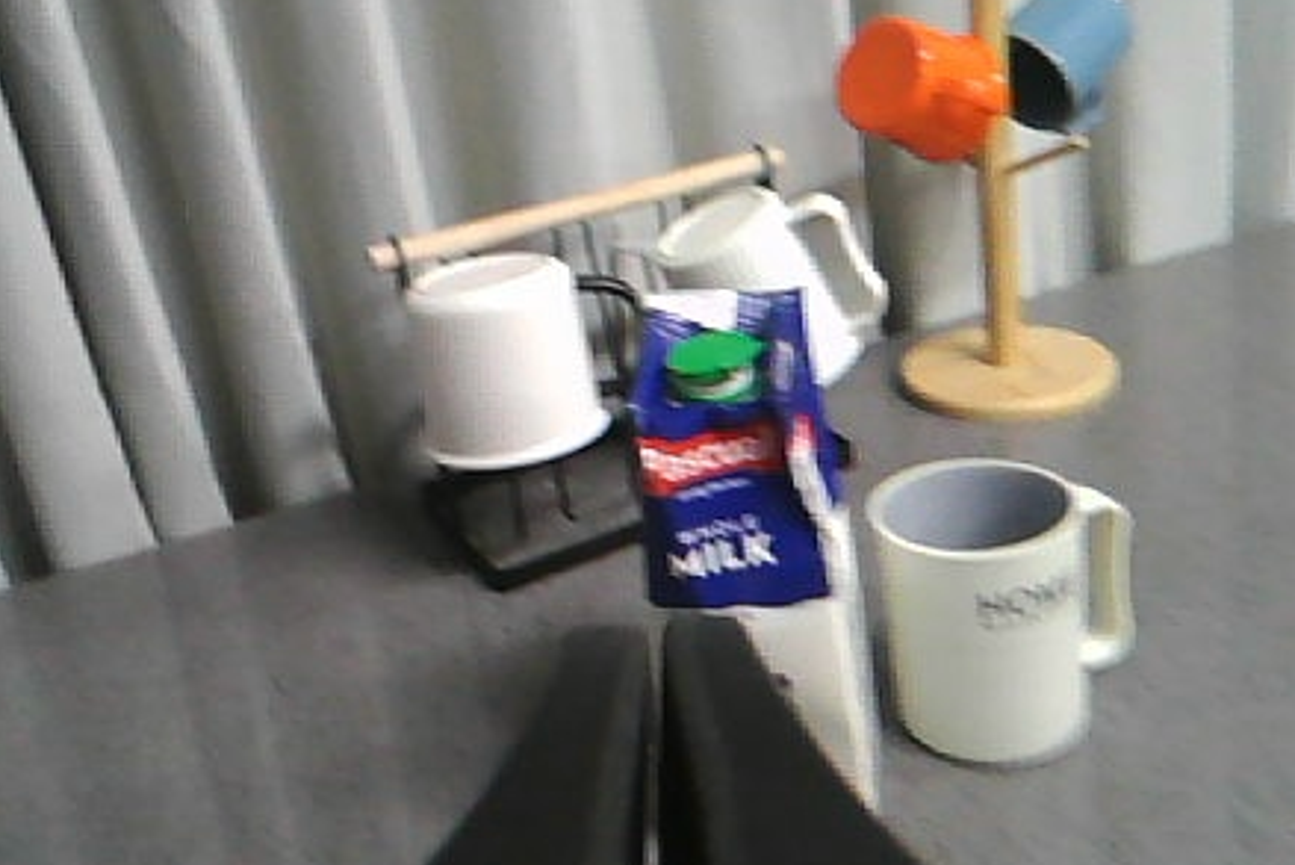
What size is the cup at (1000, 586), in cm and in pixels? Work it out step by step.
True size ≈ 12.4 cm
Edges: (1000, 462), (1000, 763)
Apparent size = 763 − 462 = 301 px
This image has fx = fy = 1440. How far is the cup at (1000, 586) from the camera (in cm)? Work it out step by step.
Depth = focal length × true size / apparent size = 1440 × 12.4 / 301 = 59.3 cm
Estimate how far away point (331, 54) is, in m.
0.83
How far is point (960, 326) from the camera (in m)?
1.02
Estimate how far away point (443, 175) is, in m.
0.89
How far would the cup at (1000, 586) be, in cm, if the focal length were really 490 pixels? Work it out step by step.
Depth = focal length × true size / apparent size = 490 × 12.4 / 301 = 20.2 cm
